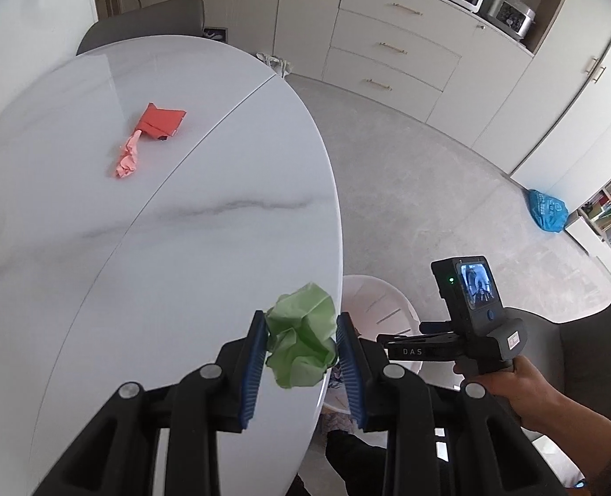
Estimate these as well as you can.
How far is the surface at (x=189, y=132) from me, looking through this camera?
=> roughly 0.313 m
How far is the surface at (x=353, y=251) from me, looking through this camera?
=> roughly 1.137 m
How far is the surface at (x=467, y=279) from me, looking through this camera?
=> roughly 0.236 m
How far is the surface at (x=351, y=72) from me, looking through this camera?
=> roughly 1.565 m
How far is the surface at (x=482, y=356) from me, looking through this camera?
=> roughly 0.191 m
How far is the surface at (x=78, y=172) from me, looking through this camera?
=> roughly 0.262 m
